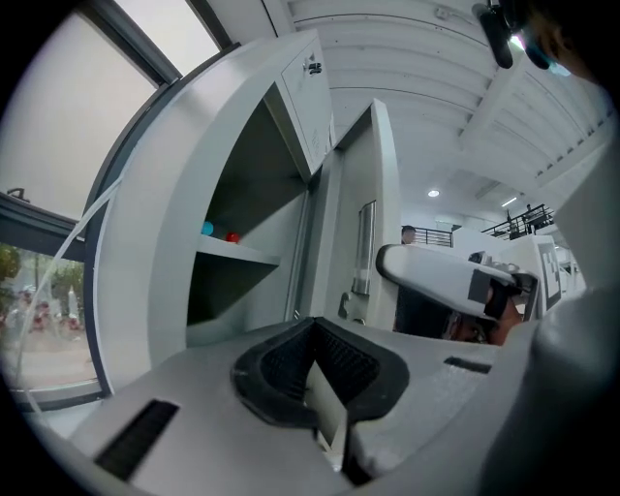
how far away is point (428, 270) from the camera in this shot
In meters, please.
0.076 m
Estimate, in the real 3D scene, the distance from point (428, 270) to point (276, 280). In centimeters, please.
31.8 cm
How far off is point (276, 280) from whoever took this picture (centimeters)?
34.5 cm
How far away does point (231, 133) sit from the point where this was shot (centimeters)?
9.7 cm
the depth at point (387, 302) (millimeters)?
93 mm
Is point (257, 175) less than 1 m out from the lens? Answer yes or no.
yes
